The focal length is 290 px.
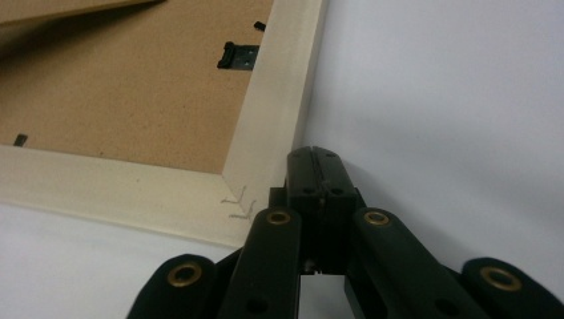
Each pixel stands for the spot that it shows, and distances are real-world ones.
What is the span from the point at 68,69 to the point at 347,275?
19.5 cm

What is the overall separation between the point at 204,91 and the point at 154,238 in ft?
0.26

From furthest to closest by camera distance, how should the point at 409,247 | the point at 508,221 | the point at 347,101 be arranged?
the point at 347,101
the point at 508,221
the point at 409,247

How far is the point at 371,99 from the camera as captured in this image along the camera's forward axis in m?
0.13

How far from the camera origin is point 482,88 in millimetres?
123

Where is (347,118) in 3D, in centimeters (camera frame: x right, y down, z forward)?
(2.9, -1.8, 12.6)

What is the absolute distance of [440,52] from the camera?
134 mm

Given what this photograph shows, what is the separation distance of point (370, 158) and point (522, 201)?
2.13 inches

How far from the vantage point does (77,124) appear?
153 mm

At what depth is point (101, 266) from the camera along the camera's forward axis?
0.347 feet

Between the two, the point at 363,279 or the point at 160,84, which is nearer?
the point at 363,279

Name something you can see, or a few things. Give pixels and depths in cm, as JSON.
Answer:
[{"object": "backing clip", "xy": [240, 56], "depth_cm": 15.3}]

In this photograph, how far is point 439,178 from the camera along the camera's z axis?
0.11m

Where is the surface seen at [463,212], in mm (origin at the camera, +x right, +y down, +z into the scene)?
(66, 19, 104)

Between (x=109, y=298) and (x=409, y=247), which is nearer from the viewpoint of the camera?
(x=409, y=247)

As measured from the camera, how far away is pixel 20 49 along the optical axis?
0.19 meters

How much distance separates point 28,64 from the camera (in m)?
0.18

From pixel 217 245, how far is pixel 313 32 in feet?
0.35
